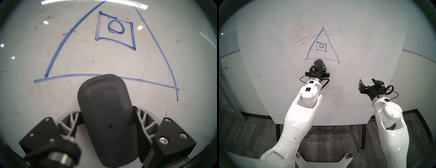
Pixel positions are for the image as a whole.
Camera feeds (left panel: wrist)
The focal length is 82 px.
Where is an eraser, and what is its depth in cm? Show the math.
Pixel: (104, 105)
Edges: (86, 129), (134, 112)
Span in the image = sqrt((134 - 86)**2 + (129 - 112)**2) = 51 px
Actual span ~ 5.9 cm
Distance = focal length * actual span / span in the image = 82 * 5.9 / 51 = 9.5 cm
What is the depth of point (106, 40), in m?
0.118
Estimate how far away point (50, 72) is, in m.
0.105
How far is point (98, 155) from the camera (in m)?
0.086
